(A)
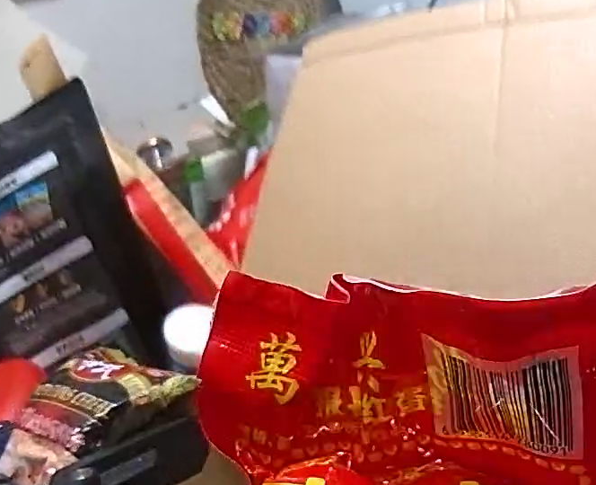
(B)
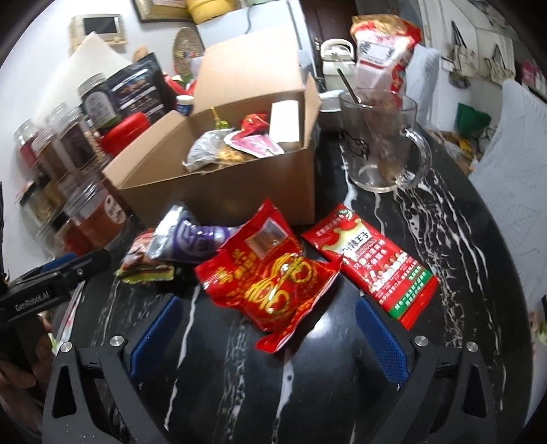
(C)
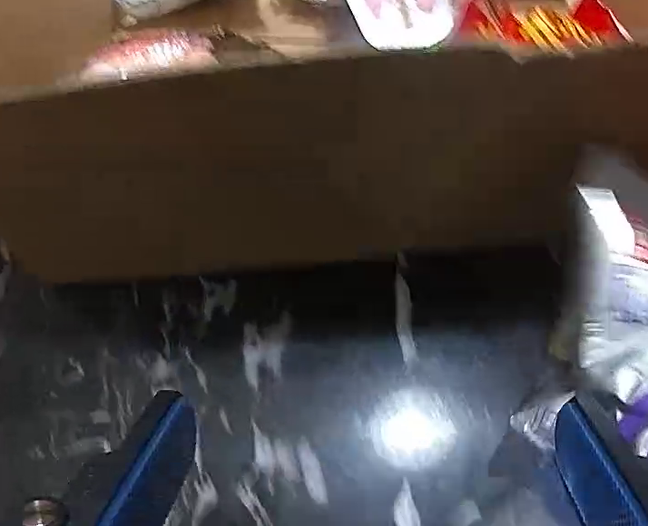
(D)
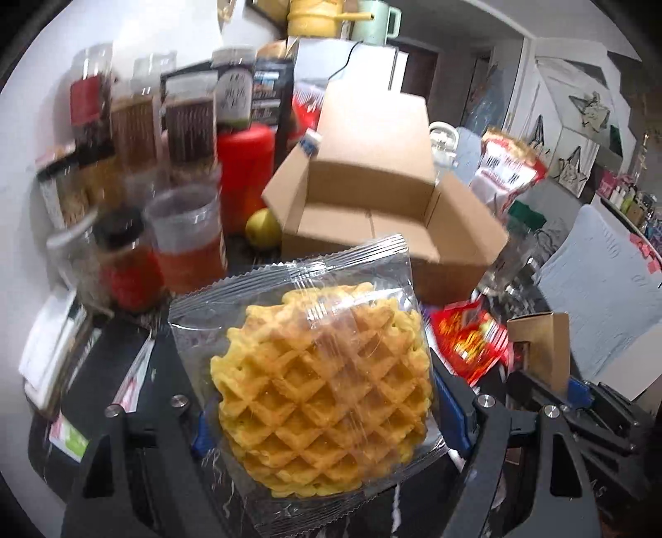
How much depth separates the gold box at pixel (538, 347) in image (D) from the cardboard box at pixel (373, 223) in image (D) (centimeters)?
31.4cm
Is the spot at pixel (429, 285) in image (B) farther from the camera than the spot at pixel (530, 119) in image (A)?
No
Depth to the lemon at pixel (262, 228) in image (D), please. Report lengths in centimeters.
31.2cm
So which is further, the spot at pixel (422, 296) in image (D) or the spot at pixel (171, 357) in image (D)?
The spot at pixel (422, 296) in image (D)
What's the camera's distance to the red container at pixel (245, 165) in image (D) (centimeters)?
29.0cm
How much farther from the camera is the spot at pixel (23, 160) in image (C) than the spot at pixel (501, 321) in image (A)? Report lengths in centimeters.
3.9cm
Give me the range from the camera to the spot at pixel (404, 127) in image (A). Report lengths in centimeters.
28.9cm
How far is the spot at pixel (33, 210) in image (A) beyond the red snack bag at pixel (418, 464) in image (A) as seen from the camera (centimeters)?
20.6cm
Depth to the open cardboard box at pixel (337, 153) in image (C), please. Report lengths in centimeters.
12.0cm
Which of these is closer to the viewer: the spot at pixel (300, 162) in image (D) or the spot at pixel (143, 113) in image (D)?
The spot at pixel (143, 113) in image (D)
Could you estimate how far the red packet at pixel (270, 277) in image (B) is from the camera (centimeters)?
15.5cm
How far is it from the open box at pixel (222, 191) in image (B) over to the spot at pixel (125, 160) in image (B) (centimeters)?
17.9cm
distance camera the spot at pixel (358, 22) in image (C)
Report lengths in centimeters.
15.6cm
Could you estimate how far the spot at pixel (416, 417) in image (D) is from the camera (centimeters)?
8.3cm
